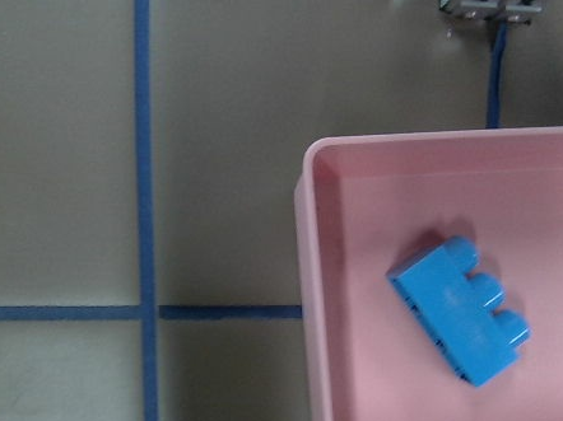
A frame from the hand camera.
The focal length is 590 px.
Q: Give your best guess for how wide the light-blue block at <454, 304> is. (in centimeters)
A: 5.9 centimeters.
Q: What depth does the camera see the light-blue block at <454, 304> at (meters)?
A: 0.394 meters.
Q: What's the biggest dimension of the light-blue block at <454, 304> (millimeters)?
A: 96 millimeters.
